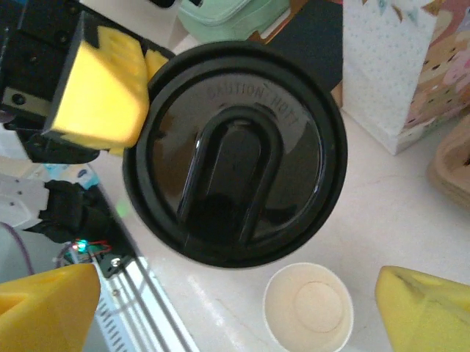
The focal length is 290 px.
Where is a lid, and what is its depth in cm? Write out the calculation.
Location: (236, 164)
Edge pixels: (201, 261), (274, 53)
Span in pixels = √((274 - 201)² + (261 - 53)²) = 220 px
Real span ≈ 7.9 cm
Depth = focal length × real span / span in pixels = 290 × 7.9 / 220 = 10.4 cm
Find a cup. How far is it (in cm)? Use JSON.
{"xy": [307, 302], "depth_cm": 37.9}
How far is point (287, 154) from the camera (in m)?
0.10
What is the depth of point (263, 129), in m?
0.10
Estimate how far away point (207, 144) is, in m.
0.10
